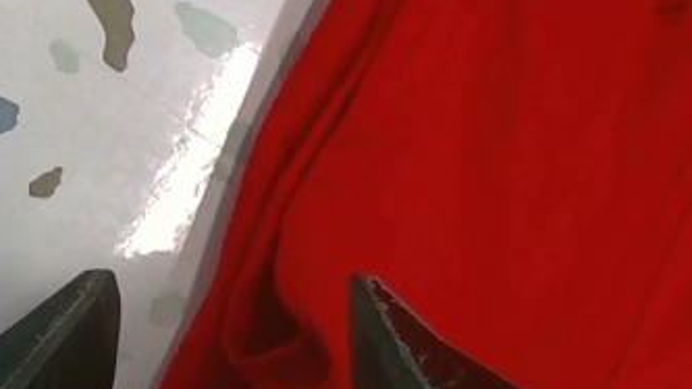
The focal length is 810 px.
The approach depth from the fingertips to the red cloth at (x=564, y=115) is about 6.7 cm.
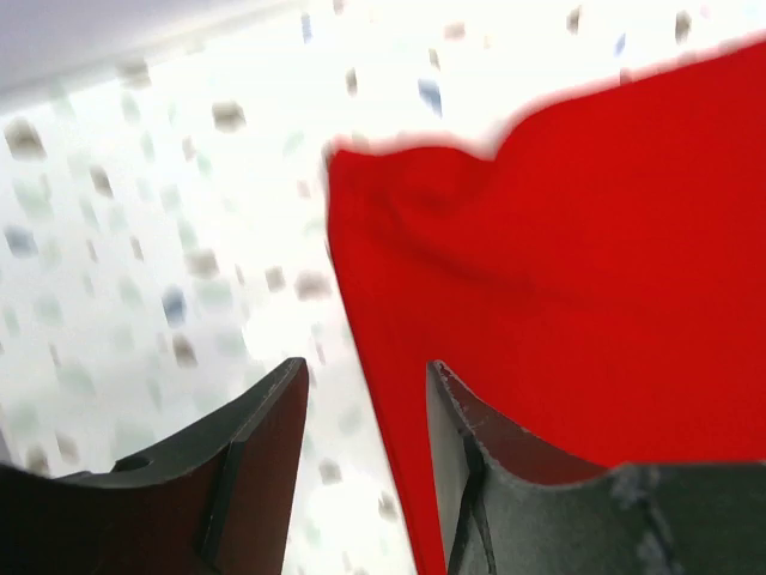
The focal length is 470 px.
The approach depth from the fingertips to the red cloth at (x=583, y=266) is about 12.4 cm.
